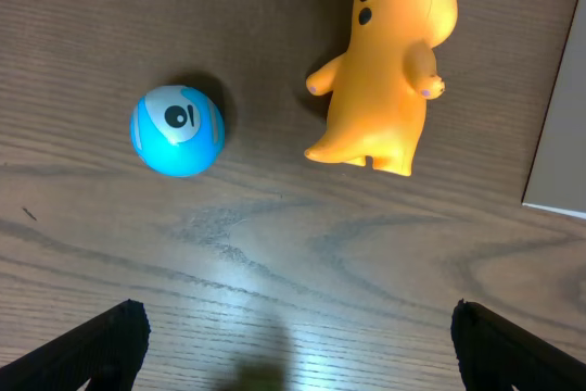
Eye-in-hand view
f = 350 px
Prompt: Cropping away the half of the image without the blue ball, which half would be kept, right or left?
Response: left

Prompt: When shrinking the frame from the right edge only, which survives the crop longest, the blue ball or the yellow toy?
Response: the blue ball

